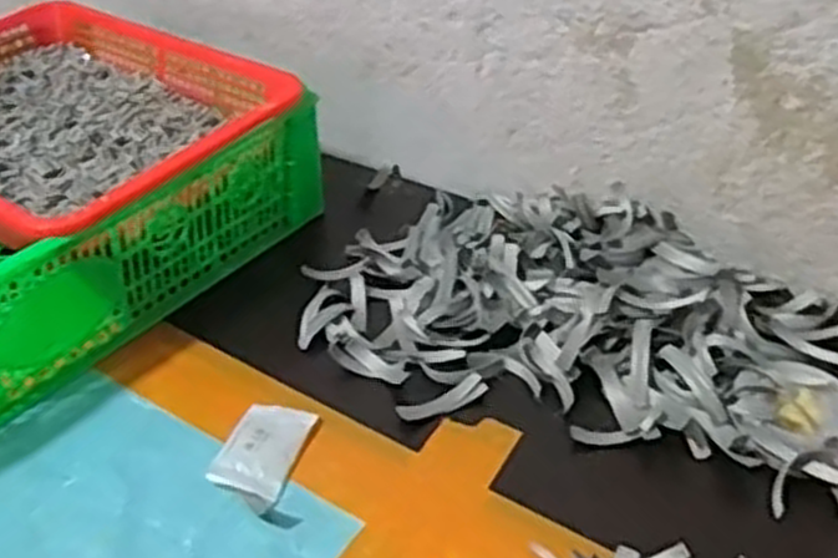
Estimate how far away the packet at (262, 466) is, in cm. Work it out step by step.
Opposite edges: (316, 414), (253, 511)
Real size ≈ 6.3 cm
Size in the image = √((316 − 253)² + (511 − 414)²) = 116 px
Focal length ≈ 940 px
Depth = focal length × real size ÷ size in the image = 940 × 6.3 ÷ 116 = 51.1 cm
